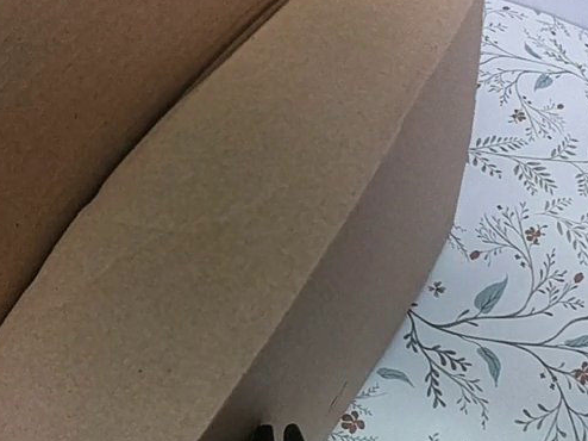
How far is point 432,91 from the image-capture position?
0.338 ft

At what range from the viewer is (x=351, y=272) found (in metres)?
0.098

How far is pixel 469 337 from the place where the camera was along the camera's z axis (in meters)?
0.239

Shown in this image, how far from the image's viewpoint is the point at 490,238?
26.7cm

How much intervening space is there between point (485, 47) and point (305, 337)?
0.382 m

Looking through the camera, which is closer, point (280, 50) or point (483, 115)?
point (280, 50)

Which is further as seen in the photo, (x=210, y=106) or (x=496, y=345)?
(x=496, y=345)

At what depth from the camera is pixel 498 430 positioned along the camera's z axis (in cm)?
20.9

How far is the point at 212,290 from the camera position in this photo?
0.076 m

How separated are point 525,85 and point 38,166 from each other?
387mm

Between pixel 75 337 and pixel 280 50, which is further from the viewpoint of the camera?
pixel 280 50

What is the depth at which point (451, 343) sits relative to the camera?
0.240m

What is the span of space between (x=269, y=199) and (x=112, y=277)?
38 mm

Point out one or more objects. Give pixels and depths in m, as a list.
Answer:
- cardboard wall [198, 258]: 0.080 m

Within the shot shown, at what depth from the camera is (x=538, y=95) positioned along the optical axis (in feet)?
1.043

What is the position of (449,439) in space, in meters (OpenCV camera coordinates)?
(0.097, 0.133, 0.213)

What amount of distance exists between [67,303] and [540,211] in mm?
306

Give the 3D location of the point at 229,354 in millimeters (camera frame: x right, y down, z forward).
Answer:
(-11, 24, 69)
